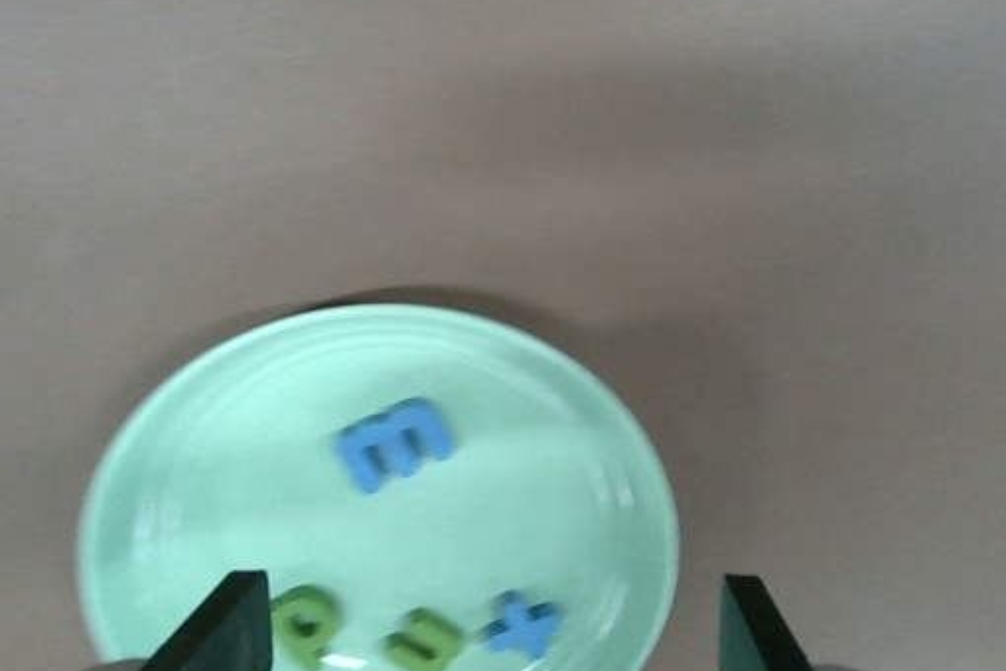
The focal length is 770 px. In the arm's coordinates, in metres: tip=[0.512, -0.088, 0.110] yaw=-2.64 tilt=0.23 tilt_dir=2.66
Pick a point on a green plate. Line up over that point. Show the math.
Green plate: pixel (253, 462)
Where the gripper would land: (471, 416)
Error right in the image ≈ -0.077 m
Error up in the image ≈ -0.012 m
Image right, in the arm's axes = (cos(yaw), sin(yaw)) = (cos(-2.64), sin(-2.64)) = (-0.877, -0.481)
Image up, in the arm's axes = (-sin(yaw), cos(yaw)) = (0.481, -0.877)
Move = error right × image right + error up × image up = -0.077 × (-0.877, -0.481) + (-0.012) × (0.481, -0.877) = (0.062, 0.048) m
New position = tip + move = (0.512, -0.088) + (0.062, 0.048) = (0.574, -0.040) m
Length of the move = √(0.062² + 0.048²) = 0.078 m
Lined up to begin with (within 0.02 m)? 0.078 ≥ 0.02, so no
